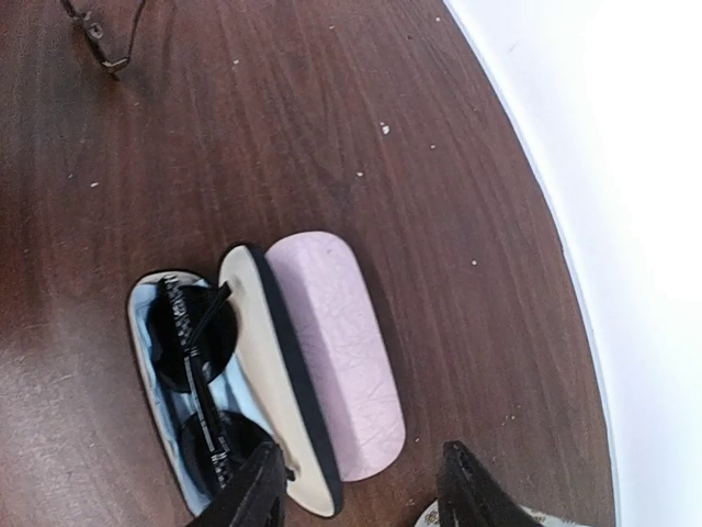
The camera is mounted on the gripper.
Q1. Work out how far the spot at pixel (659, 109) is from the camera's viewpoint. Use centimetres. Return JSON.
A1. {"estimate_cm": 25.1}

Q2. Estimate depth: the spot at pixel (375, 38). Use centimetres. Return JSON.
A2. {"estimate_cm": 33.8}

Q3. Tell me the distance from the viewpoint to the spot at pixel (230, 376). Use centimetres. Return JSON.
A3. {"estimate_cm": 20.3}

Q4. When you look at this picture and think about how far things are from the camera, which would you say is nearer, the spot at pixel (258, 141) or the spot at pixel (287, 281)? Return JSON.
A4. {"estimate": "spot at pixel (287, 281)"}

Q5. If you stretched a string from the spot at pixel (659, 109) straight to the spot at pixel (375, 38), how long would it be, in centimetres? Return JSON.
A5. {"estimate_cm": 29.5}

